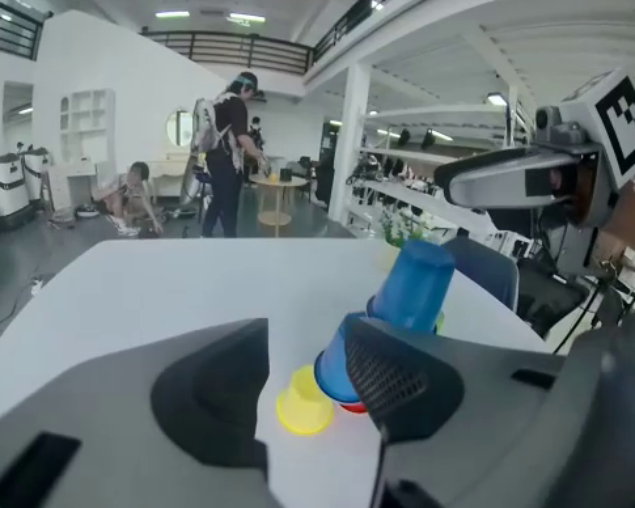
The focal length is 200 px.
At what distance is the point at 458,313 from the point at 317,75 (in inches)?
200.03

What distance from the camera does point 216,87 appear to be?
240.3 centimetres

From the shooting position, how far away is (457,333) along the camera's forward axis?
15.18 inches

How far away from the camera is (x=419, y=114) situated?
1602mm

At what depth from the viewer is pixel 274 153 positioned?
563.1 cm

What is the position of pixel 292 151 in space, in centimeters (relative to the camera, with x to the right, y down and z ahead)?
(-79.0, -330.6, 582.4)

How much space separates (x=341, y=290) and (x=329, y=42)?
5703 millimetres

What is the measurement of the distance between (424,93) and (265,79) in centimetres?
391.2

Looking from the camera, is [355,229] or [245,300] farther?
[355,229]

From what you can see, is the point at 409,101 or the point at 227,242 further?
the point at 409,101

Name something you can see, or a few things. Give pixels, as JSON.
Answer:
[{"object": "yellow cup", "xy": [305, 401]}, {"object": "taller blue cup", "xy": [414, 282]}]

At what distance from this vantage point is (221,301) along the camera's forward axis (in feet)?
1.26

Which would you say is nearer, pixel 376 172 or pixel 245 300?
pixel 245 300

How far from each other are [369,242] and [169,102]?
149.55 inches

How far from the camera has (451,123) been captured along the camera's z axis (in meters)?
1.68

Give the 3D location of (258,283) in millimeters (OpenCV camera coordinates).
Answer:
(-137, 71, 457)

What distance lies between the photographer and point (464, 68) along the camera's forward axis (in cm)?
188.3

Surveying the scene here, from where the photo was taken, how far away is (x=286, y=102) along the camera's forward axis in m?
4.96
